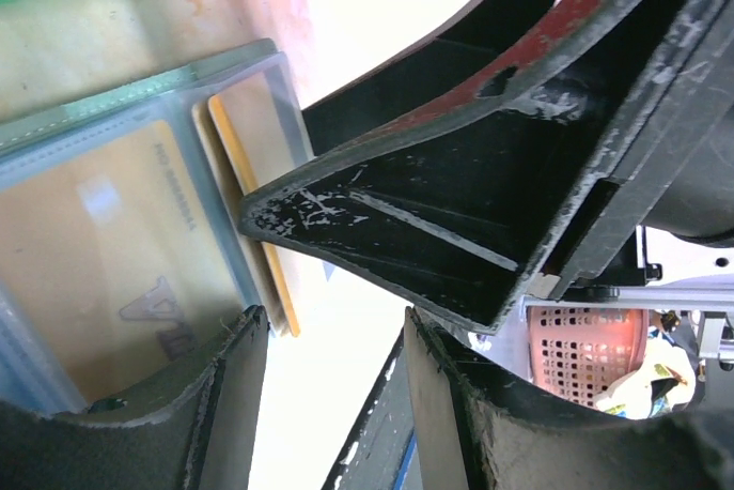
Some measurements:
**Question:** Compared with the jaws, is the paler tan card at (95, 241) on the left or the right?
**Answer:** Left.

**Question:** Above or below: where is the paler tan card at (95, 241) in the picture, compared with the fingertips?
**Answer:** Above.

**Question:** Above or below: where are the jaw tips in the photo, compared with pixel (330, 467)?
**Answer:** Above.

